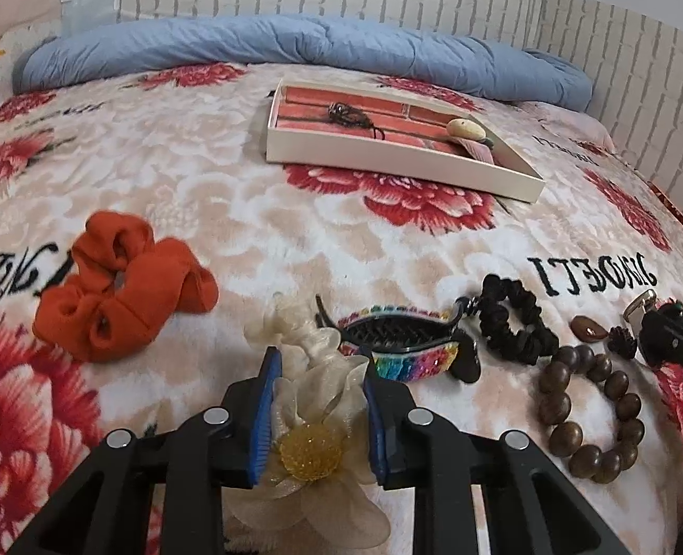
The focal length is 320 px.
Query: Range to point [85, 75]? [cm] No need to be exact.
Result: 56 centimetres
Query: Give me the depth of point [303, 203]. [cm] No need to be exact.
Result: 25 centimetres
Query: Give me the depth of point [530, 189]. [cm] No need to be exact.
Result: 33 centimetres
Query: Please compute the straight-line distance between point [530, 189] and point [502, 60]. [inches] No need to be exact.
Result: 31 inches
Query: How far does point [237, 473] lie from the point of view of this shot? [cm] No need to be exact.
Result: 6 centimetres
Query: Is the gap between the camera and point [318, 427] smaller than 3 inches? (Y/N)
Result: N
